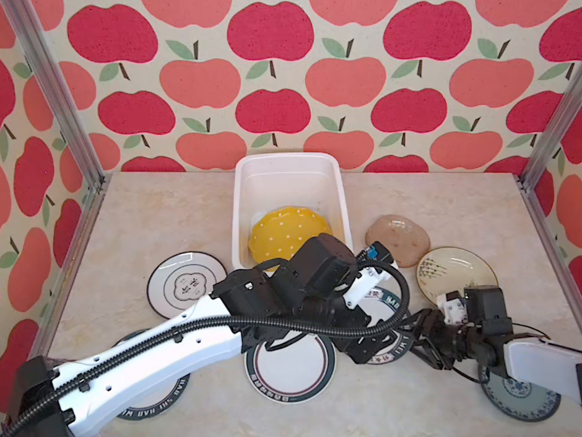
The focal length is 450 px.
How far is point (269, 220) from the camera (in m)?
1.112
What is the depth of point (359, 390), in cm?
87.2
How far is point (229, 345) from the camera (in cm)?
47.5
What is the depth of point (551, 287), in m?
1.023
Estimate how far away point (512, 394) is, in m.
0.864
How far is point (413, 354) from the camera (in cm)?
90.5
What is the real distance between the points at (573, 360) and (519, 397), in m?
0.372
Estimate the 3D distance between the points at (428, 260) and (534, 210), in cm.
41.2
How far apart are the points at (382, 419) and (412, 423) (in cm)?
5.5
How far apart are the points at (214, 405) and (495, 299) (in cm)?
54.3
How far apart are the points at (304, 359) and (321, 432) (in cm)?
13.9
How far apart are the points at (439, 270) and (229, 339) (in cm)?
69.7
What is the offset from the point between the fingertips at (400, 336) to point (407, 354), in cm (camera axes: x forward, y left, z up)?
-1.4, -0.9, -3.2
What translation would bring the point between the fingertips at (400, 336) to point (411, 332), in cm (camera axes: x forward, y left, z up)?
-8.0, 0.0, 2.9
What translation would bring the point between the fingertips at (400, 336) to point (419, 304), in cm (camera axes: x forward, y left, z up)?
6.4, -5.6, 5.5
